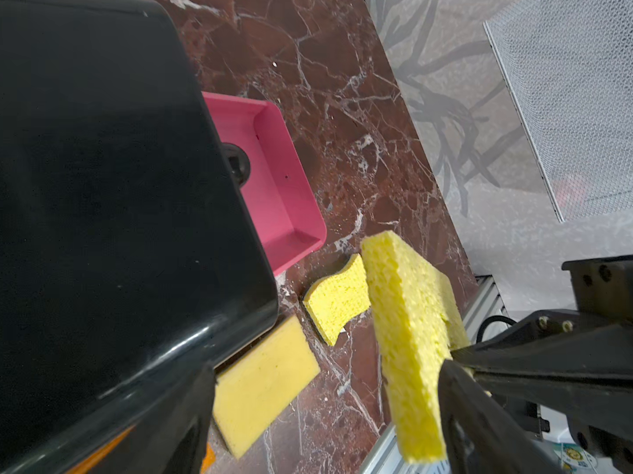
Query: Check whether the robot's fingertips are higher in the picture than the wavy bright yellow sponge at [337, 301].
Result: no
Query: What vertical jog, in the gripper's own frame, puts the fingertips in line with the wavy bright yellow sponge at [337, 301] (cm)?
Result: down 18.7
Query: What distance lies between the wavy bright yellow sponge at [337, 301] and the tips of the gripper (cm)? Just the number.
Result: 29.8
